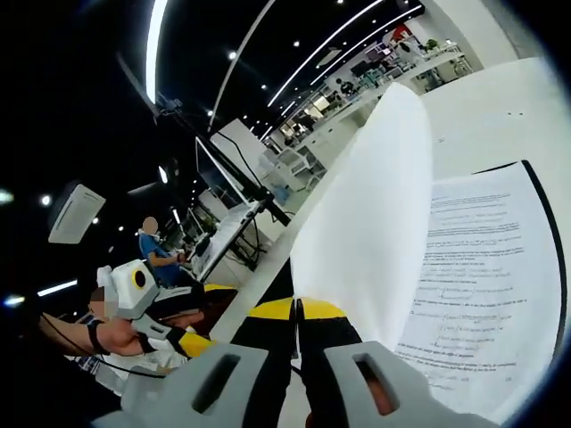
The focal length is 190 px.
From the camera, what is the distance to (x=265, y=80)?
150.59 inches

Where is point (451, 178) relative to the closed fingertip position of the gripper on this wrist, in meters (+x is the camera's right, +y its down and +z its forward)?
(0.228, -0.120, 0.075)

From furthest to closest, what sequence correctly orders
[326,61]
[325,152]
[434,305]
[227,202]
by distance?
[326,61], [325,152], [227,202], [434,305]

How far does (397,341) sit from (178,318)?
296 millimetres

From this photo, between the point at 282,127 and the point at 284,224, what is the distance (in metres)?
5.205

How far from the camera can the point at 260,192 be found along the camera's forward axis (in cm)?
63.6

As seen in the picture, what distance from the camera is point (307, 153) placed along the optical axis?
309.2 cm

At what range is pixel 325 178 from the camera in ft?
2.277

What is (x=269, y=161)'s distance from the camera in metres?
3.692

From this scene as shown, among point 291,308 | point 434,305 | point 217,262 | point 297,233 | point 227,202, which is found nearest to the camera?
point 291,308

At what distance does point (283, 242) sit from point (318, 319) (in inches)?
17.49

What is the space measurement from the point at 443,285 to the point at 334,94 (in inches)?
236.36

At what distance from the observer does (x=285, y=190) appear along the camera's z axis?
4.030 metres

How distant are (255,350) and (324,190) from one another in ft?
1.925

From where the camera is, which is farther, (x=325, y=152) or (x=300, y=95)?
(x=300, y=95)

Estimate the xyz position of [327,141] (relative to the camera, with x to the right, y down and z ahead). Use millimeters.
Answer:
(496, -1096, 2489)

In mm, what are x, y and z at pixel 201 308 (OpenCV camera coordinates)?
(-142, 141, 245)

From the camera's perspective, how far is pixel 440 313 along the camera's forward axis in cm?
11.1

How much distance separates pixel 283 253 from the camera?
47.6 cm

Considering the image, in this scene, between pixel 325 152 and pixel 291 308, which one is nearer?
pixel 291 308

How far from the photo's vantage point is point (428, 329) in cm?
10.9

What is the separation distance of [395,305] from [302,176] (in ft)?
11.080

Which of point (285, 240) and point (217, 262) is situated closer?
point (217, 262)

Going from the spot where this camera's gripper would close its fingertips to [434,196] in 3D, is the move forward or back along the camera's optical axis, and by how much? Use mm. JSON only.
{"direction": "forward", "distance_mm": 85}

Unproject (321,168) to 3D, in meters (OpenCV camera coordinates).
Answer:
(0.503, -0.883, 3.193)

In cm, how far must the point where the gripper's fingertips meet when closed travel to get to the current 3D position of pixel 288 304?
2.8

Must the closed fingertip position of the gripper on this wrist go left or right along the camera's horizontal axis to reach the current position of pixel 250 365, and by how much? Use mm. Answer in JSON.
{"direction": "left", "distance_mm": 18}
